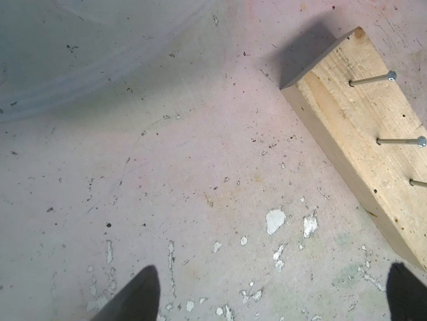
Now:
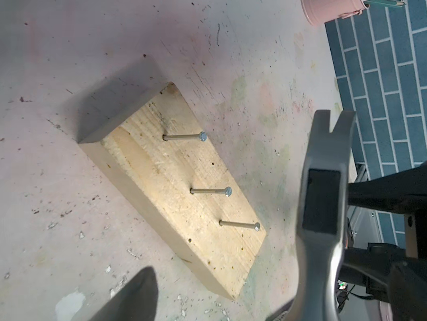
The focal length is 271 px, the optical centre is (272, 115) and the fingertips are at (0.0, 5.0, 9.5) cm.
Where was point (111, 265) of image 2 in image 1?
[304, 197]
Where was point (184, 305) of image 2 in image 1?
[368, 256]
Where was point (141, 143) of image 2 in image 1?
[329, 88]
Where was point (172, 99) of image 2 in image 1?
[359, 44]
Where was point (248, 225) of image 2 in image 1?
out of view
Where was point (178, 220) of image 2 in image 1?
[363, 167]
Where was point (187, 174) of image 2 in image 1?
[374, 123]
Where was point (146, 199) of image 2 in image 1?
[333, 142]
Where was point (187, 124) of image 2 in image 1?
[374, 70]
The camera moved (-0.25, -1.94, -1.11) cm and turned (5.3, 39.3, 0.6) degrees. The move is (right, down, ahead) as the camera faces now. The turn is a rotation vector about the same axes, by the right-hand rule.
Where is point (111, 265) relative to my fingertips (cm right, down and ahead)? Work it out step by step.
Match in image 1: (304, 197)
Lens distortion: small, but non-square pixels can throw off triangulation
Depth: about 22.3 cm
Right of the camera: about -13.3 cm
Down from the camera: about 11.5 cm
From the fingertips = (right, down, depth) - fingertips = (-13.3, 11.5, 22.3) - (0.0, 5.0, 9.5) = (-13.3, 6.5, 12.8) cm
Would the fingertips close on that exact spot? no
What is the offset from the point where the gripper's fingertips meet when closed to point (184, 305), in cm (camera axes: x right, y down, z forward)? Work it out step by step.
Match in image 1: (368, 256)
Lens distortion: small, but non-square pixels can throw off triangulation
Depth: about 27.4 cm
Right of the camera: about -8.9 cm
Down from the camera: about 17.9 cm
From the fingertips = (right, down, depth) - fingertips = (-8.9, 17.9, 27.4) - (0.0, 5.0, 9.5) = (-8.9, 12.9, 17.9) cm
Would the fingertips close on that exact spot? no
